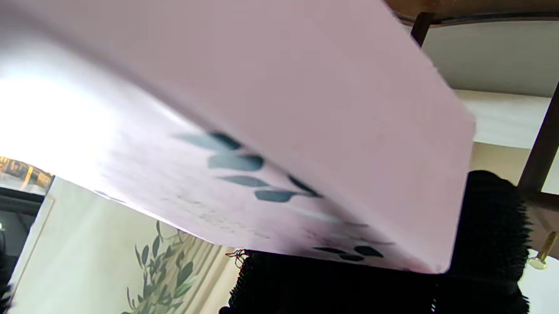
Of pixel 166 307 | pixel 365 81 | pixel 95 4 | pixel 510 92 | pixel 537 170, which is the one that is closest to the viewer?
pixel 95 4

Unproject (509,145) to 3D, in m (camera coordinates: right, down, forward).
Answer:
(0.291, -0.014, 0.434)

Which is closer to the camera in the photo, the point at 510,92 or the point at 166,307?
the point at 510,92

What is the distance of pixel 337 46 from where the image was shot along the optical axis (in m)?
0.064

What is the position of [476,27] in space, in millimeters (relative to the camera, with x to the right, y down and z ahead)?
(196, -129, 348)

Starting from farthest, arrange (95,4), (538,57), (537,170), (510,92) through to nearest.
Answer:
1. (510,92)
2. (538,57)
3. (537,170)
4. (95,4)

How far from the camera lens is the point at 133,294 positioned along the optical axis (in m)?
0.806

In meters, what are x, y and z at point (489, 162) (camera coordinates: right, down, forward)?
(0.271, 0.007, 0.441)

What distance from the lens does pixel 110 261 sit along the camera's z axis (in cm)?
86.0

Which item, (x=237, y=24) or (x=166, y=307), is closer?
(x=237, y=24)

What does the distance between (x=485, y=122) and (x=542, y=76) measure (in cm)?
8.9

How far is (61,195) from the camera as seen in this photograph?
95.5 cm

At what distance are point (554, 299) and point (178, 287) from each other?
664mm

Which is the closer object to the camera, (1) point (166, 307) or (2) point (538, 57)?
(2) point (538, 57)

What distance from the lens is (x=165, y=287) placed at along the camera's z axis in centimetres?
76.7

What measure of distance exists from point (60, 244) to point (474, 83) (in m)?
1.019

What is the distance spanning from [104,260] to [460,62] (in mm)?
889

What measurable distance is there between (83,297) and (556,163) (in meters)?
1.006

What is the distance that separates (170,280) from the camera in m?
0.771

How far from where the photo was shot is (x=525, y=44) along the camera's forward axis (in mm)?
344

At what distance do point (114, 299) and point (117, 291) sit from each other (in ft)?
0.069

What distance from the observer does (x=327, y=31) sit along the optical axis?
0.063m

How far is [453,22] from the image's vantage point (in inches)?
13.17
